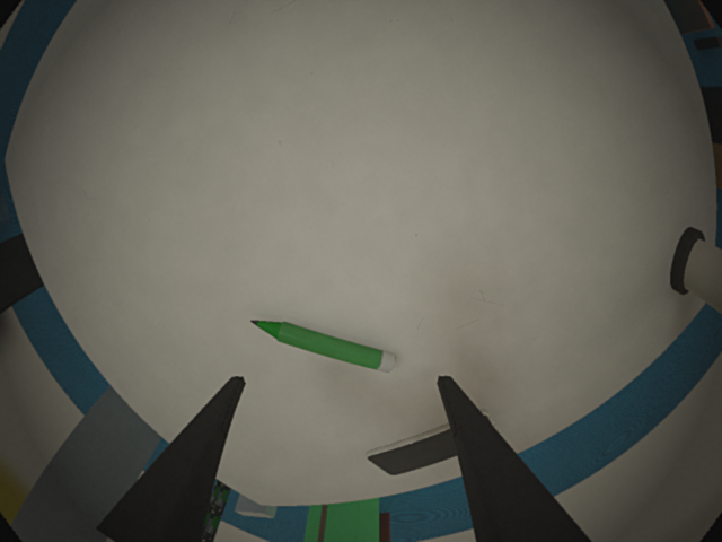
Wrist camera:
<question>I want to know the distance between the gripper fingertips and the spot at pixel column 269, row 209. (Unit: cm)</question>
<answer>About 12.2 cm.</answer>
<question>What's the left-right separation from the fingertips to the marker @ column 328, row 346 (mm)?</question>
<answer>12 mm to the left.</answer>
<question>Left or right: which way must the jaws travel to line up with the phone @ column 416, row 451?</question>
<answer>Right.</answer>
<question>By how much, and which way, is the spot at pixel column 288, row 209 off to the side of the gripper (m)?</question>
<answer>0.037 m to the left.</answer>
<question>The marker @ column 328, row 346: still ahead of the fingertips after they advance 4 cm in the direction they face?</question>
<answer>Yes.</answer>
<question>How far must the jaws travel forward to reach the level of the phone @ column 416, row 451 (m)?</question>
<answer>About 0.063 m.</answer>
